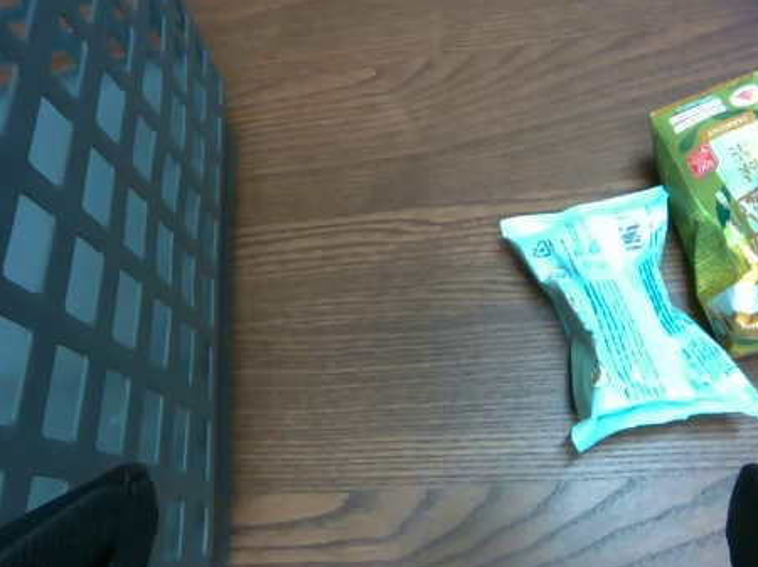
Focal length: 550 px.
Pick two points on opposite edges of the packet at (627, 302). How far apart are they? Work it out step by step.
Real span ≈ 11.4 cm
Opposite edges: (593, 202), (667, 420)
Apparent span = √((667 - 593)² + (420 - 202)²) = 230 px
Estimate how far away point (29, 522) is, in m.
0.07
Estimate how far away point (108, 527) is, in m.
0.08
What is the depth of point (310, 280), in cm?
32.2
